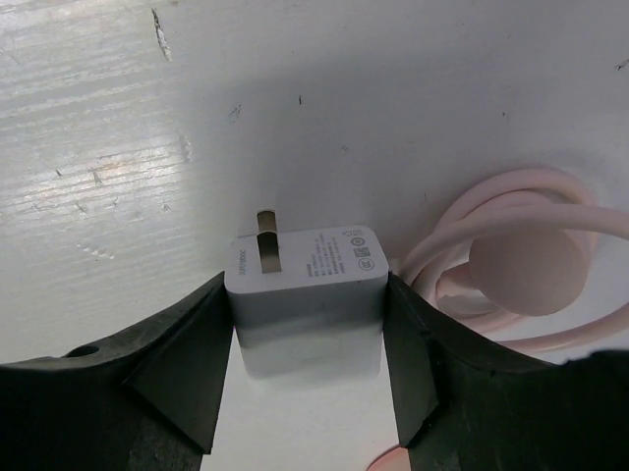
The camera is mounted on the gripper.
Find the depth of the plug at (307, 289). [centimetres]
From the lens, the plug at (307, 289) is about 12.2 cm away.

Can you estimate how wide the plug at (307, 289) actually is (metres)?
Measured across, the plug at (307, 289) comes to 0.051 m.

